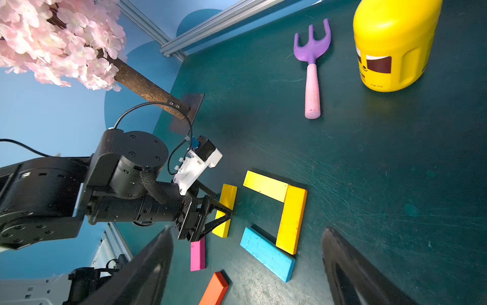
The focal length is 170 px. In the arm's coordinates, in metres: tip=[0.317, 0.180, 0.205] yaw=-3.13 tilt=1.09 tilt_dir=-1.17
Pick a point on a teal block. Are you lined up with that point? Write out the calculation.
Teal block: at (278, 261)
Spot straight below the gripper: (326, 246)
Gap right in the picture ≈ -0.068 m
Gap up in the picture ≈ -0.018 m
Picture right, in the arm's axes = (cos(yaw), sin(yaw)) = (cos(-3.13), sin(-3.13)) = (-1.000, -0.012)
Picture up, in the arm's axes = (-sin(yaw), cos(yaw)) = (0.012, -1.000)
Move = gap right · picture right + gap up · picture up = -0.068 · (-1.000, -0.012) + (-0.018) · (0.012, -1.000) = (0.068, 0.019) m
Goal = tip + move = (0.317, 0.180) + (0.068, 0.019) = (0.385, 0.199) m
Distance to move = √(0.068² + 0.019²) = 0.071 m
Lined up (within 0.02 m)? 0.071 ≥ 0.02, so no
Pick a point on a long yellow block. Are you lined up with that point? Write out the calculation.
Long yellow block: at (269, 186)
Spot straight below the gripper: (326, 246)
Gap right in the picture ≈ -0.074 m
Gap up in the picture ≈ 0.087 m
Picture right, in the arm's axes = (cos(yaw), sin(yaw)) = (cos(-3.13), sin(-3.13)) = (-1.000, -0.012)
Picture up, in the arm's axes = (-sin(yaw), cos(yaw)) = (0.012, -1.000)
Move = gap right · picture right + gap up · picture up = -0.074 · (-1.000, -0.012) + 0.087 · (0.012, -1.000) = (0.075, -0.086) m
Goal = tip + move = (0.317, 0.180) + (0.075, -0.086) = (0.392, 0.094) m
Distance to move = √(0.075² + (-0.086)²) = 0.114 m
Lined up (within 0.02 m)? 0.114 ≥ 0.02, so no
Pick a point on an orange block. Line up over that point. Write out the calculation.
Orange block: at (217, 288)
Spot straight below the gripper: (326, 246)
Gap right in the picture ≈ -0.189 m
Gap up in the picture ≈ -0.061 m
Picture right, in the arm's axes = (cos(yaw), sin(yaw)) = (cos(-3.13), sin(-3.13)) = (-1.000, -0.012)
Picture up, in the arm's axes = (-sin(yaw), cos(yaw)) = (0.012, -1.000)
Move = gap right · picture right + gap up · picture up = -0.189 · (-1.000, -0.012) + (-0.061) · (0.012, -1.000) = (0.188, 0.063) m
Goal = tip + move = (0.317, 0.180) + (0.188, 0.063) = (0.505, 0.243) m
Distance to move = √(0.188² + 0.063²) = 0.198 m
Lined up before the move (within 0.02 m)? 0.198 ≥ 0.02, so no
